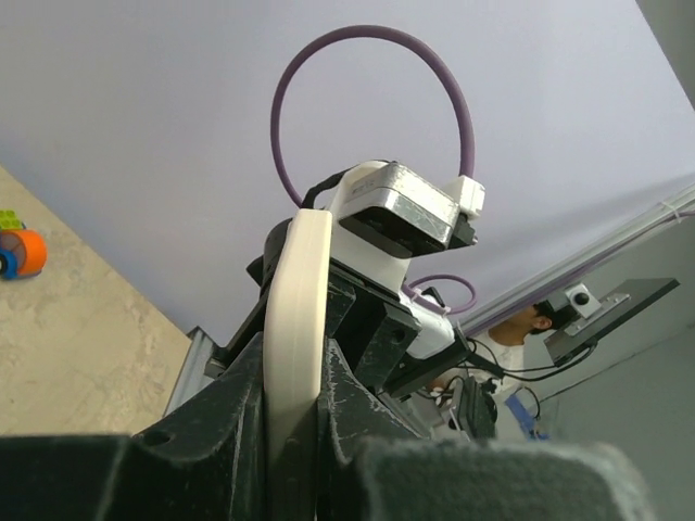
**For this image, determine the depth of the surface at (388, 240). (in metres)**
0.226

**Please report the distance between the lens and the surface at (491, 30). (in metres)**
0.704

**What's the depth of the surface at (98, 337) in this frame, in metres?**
0.683

